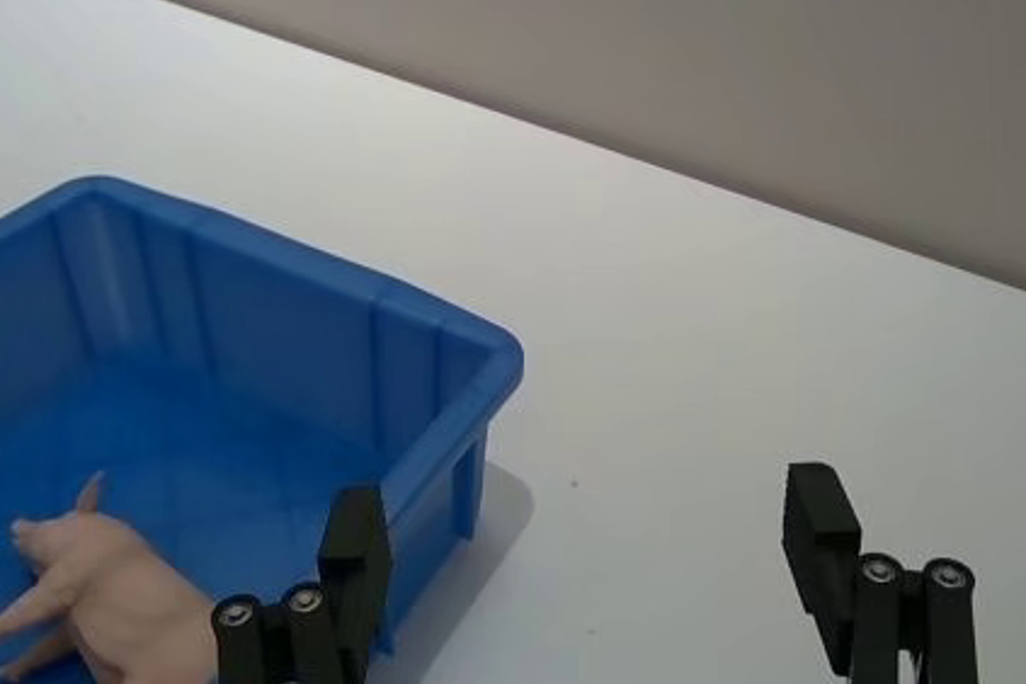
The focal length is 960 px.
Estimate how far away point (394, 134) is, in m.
0.507
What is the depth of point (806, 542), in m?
0.160
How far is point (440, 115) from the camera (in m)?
0.529
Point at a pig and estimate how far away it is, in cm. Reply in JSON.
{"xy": [105, 593], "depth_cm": 24.4}
